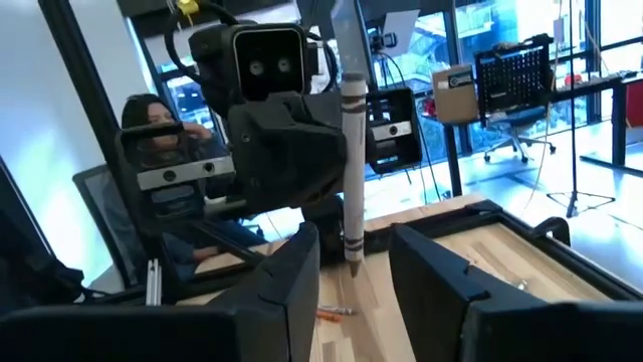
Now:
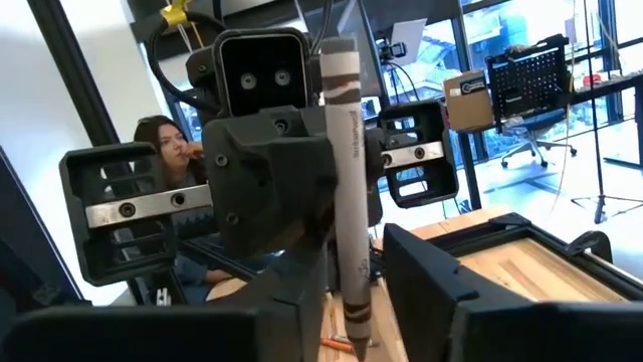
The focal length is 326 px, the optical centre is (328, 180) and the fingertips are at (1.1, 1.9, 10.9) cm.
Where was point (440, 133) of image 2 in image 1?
[410, 113]
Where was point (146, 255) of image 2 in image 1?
[181, 212]
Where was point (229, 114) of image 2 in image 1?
[240, 96]
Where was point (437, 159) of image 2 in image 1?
[406, 135]
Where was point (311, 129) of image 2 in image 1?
[317, 115]
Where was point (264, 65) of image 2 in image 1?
[269, 55]
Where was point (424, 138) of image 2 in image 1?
[396, 117]
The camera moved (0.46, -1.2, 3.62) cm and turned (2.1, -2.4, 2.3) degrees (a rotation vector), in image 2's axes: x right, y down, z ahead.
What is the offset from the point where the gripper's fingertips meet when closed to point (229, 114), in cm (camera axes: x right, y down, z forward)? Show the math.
In image 1: (240, 96)
Lens distortion: small
With the camera's turn undone = (240, 96) rotated by (-2.1, 2.4, -2.3) degrees = (252, 113)
Parallax in x = 252 - 229 = 23 px
Pixels from centre = 252 - 328 = -76 px
Depth = (focal length × move right - pixels from centre × move ahead) / parallax = (326 × 0.46 - (-76) × 3.62) / 23 = (149.96 - (-275.12)) / 23 = 425.08 / 23 = 18.5 cm
Right of the camera = (x - centre x) × depth / focal length = (229 - 328) × 18.5 / 326 = -5.6 cm
Down from the camera = (y - centre y) × depth / focal length = (114 - 180) × 18.5 / 326 = -3.7 cm
From the fingertips = (right, down, depth) - fingertips = (-5.6, -3.7, 18.5) - (1.1, 1.9, 10.9) = (-6.7, -5.6, 7.6) cm
Between the fingers? no
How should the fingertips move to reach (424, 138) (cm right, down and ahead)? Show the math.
In image 1: (396, 117)
Lens distortion: small, but the shift is too small to rely on once the turn is undone
Estimated depth ≈ 18.4 cm
Right of the camera = (x - centre x) × depth / focal length = (424 - 328) × 18.4 / 326 = 5.4 cm
Down from the camera = (y - centre y) × depth / focal length = (138 - 180) × 18.4 / 326 = -2.4 cm
From the fingertips = (right, down, depth) - fingertips = (5.4, -2.4, 18.4) - (1.1, 1.9, 10.9) = (4.3, -4.3, 7.5) cm
Between the fingers? no
